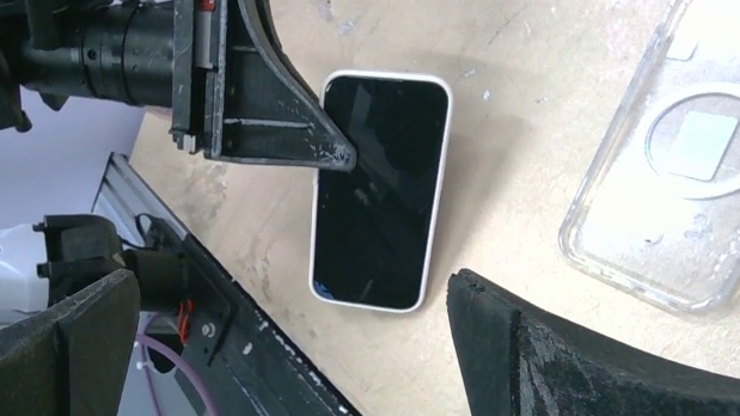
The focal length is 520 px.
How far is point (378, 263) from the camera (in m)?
0.34
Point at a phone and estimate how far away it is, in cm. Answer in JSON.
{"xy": [389, 108], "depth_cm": 29.9}
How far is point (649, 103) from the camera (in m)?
0.26
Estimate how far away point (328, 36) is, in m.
0.45
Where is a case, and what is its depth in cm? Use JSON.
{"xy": [678, 207], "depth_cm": 24.4}
